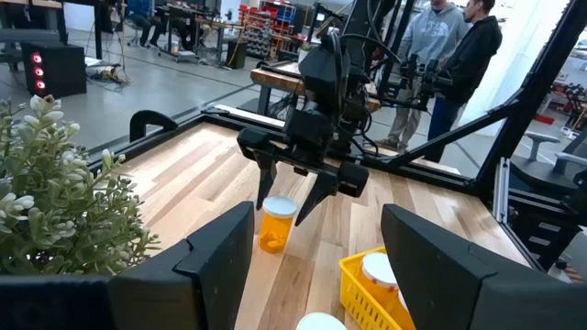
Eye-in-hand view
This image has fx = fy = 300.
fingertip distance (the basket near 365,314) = 9.7 inches
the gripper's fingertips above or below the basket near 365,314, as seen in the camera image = Above
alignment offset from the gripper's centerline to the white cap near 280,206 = Left 1.2 inches, down 4.8 inches
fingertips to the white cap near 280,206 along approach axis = 9.6 inches
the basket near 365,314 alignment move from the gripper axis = Right 2.4 inches, down 7.6 inches
